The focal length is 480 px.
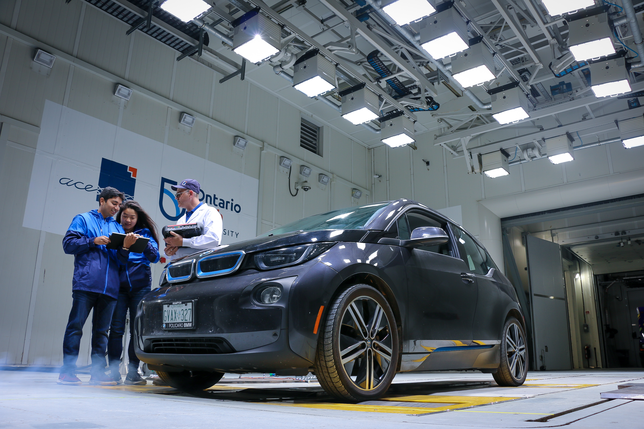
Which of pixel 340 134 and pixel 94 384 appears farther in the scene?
pixel 340 134

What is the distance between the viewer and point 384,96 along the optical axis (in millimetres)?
8992

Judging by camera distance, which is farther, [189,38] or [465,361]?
[189,38]

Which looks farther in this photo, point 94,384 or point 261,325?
point 94,384

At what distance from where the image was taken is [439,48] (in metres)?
6.94

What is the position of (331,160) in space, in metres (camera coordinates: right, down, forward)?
(0.26, -1.45, 12.89)

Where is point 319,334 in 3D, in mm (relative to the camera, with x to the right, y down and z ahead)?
(-11, 558, 2221)

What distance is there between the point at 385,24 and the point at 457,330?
22.8 feet

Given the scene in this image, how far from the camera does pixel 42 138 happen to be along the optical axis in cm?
710

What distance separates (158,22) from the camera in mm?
8227

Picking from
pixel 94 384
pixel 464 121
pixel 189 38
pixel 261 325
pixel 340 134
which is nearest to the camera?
pixel 261 325

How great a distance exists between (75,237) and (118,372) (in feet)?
3.48

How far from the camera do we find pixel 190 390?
299 cm

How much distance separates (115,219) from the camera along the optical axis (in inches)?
157

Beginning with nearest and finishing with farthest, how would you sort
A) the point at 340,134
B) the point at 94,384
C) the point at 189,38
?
1. the point at 94,384
2. the point at 189,38
3. the point at 340,134

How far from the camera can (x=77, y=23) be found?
25.7 feet

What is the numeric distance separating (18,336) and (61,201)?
1985 millimetres

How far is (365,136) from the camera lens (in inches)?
542

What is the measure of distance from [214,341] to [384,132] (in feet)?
26.3

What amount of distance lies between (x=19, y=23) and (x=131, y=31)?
1.73 meters

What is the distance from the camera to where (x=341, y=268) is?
2.34 m

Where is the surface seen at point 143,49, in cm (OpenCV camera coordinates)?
(-327, -303, 877)

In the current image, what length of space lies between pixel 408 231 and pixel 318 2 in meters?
6.70
